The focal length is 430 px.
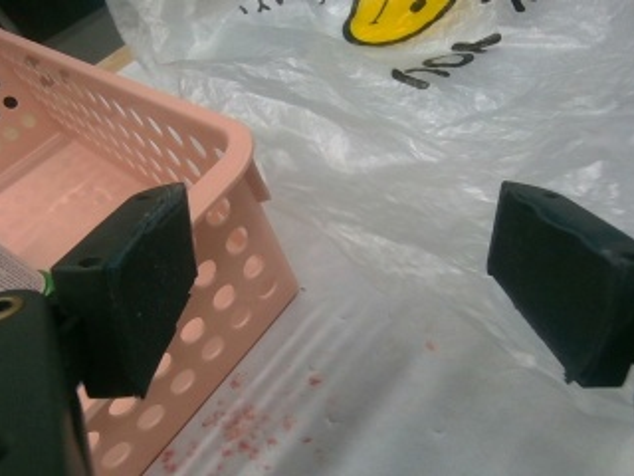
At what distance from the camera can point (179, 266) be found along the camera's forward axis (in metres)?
0.095

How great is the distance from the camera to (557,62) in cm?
23.5

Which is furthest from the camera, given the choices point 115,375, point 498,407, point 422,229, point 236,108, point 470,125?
point 236,108

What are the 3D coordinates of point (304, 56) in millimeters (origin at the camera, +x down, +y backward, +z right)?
(-131, -312, -9)

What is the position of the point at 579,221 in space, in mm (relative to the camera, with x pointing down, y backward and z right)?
(-3, -85, 53)

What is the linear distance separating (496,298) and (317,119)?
0.498 ft

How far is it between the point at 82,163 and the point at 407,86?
0.733 ft

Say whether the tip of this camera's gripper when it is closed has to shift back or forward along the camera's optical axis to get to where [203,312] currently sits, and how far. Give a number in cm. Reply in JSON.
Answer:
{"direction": "forward", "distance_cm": 3.7}

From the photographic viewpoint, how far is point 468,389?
5.76 inches

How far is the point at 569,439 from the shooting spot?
0.130 meters

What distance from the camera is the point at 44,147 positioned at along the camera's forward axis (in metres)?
0.323

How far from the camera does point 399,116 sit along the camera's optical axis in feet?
0.797

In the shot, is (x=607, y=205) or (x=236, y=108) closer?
(x=607, y=205)

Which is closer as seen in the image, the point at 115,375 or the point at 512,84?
the point at 115,375

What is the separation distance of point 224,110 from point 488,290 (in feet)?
0.700

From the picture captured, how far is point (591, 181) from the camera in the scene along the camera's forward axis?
7.21 inches

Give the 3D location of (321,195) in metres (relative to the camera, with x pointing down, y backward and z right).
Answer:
(-0.022, -0.221, 0.003)

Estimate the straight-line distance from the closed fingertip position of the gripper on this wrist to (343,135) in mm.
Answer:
148

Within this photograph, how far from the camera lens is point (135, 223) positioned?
8.4 centimetres

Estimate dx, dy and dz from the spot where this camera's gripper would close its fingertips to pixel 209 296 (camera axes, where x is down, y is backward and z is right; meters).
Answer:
(0.024, -0.036, -0.042)

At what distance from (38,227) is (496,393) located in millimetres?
272

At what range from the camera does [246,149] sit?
124 mm

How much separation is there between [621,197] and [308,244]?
13.4cm

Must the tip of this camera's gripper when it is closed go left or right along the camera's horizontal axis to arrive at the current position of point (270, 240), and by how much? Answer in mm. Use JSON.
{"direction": "left", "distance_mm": 23}

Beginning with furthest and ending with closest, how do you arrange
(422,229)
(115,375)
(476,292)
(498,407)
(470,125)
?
(470,125) > (422,229) > (476,292) > (498,407) > (115,375)

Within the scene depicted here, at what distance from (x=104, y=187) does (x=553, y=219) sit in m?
0.264

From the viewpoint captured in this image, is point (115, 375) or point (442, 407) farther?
point (442, 407)
